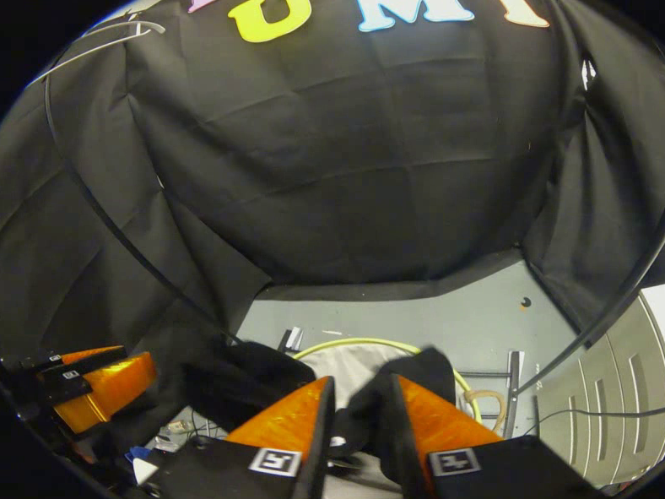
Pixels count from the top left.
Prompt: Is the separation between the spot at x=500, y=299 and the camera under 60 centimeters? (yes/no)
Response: No.

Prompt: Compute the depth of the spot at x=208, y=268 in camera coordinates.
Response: Approx. 100.0 centimeters.

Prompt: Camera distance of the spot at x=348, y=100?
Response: Approx. 61.3 centimeters.

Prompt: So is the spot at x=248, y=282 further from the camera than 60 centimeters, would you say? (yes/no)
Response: Yes.

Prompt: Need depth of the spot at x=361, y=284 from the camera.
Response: Approx. 116.4 centimeters.

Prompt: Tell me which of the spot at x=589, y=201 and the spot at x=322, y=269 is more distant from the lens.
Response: The spot at x=322, y=269.

